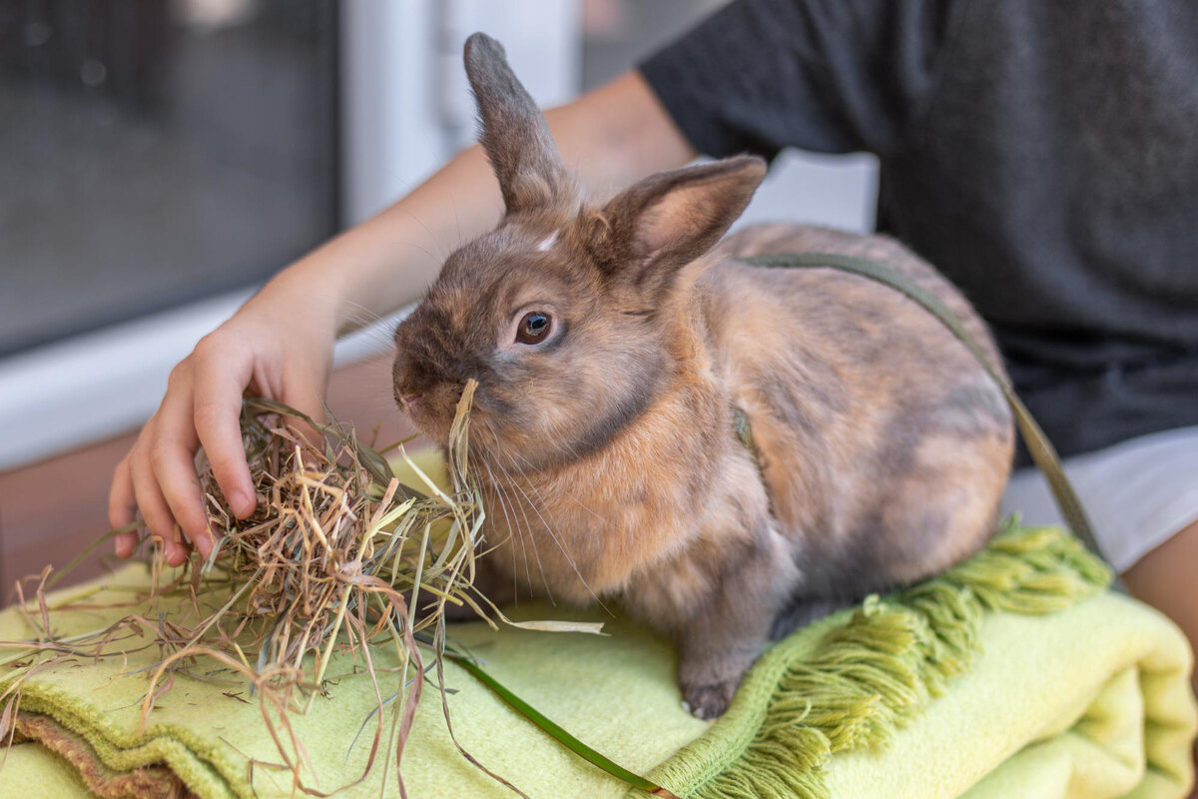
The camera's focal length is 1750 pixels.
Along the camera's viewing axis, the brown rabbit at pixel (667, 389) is 714 millimetres out.
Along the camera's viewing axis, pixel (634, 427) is 708 millimetres out.
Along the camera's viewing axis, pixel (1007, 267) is 938 millimetres out.
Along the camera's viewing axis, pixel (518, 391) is 674 millimetres out.
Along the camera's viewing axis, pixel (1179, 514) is 879 millimetres out.
